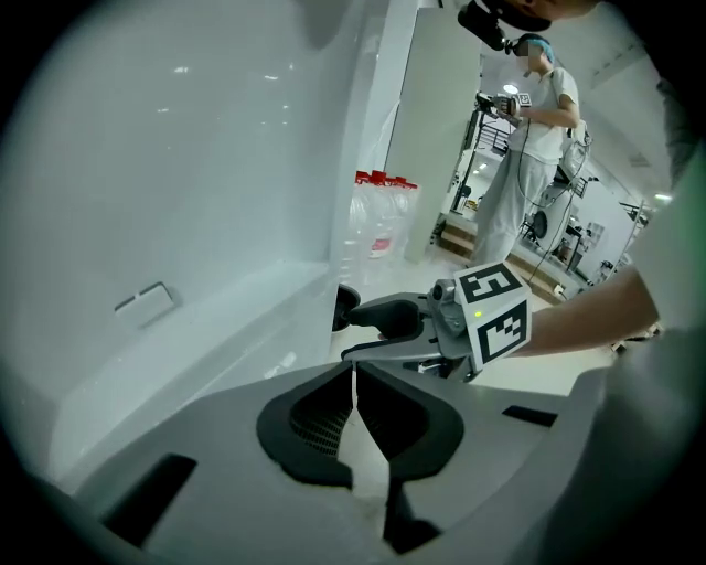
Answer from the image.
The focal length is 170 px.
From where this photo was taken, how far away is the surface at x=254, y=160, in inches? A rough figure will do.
Around 3 in.
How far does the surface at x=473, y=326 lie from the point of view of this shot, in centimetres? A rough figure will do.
Looks like 11 cm.
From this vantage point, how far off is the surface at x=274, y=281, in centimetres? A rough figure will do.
The depth is 11 cm.
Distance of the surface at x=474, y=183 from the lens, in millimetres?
About 3983 mm from the camera.
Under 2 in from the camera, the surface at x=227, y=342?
No.
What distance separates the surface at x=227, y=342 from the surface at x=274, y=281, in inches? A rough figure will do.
About 2 in apart.
